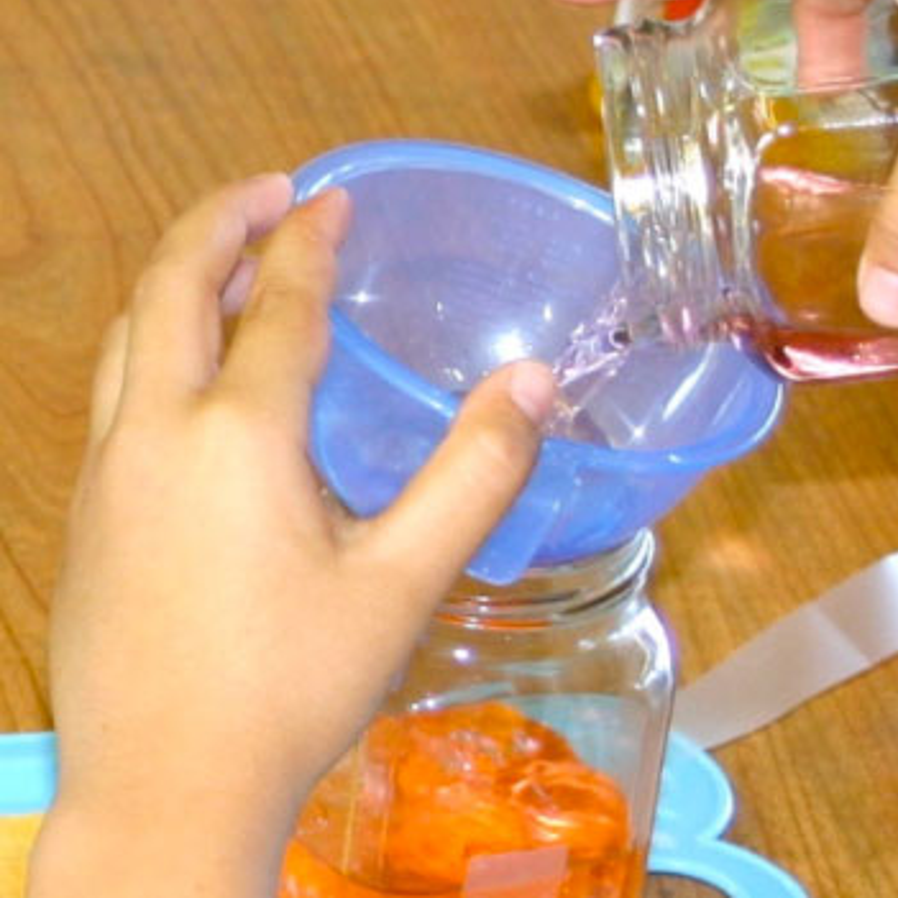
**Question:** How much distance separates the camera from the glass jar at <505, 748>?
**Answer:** That's 0.77 m.

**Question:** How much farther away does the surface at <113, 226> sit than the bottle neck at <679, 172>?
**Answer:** 0.17 m, approximately.

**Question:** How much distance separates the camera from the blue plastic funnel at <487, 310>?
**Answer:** About 0.79 m from the camera.

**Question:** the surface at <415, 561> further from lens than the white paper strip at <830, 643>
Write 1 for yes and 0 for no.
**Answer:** 0

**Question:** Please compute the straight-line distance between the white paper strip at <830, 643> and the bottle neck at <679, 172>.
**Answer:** Looks like 0.14 m.

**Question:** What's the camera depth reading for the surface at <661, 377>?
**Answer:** I'd say 0.77 m.

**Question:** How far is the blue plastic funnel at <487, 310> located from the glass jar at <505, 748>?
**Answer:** About 0.09 m apart.

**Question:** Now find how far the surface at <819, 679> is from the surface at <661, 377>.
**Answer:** roughly 0.10 m

